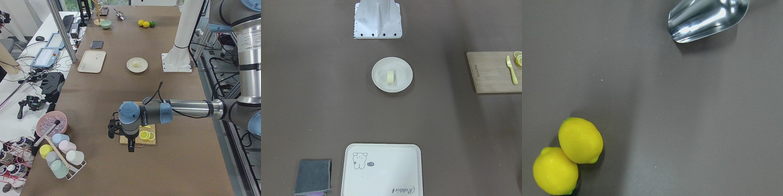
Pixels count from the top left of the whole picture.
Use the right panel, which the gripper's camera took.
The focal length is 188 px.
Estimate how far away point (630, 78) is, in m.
0.380
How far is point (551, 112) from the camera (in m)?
0.380
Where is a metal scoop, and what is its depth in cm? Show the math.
Position in the image: (705, 18)
Edges: (668, 21), (739, 21)
Span in the image = 739 - 668 = 71 px
Real span ≈ 13.1 cm
Depth = focal length × real span / span in the image = 188 × 13.1 / 71 = 34.7 cm
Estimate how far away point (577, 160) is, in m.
0.324
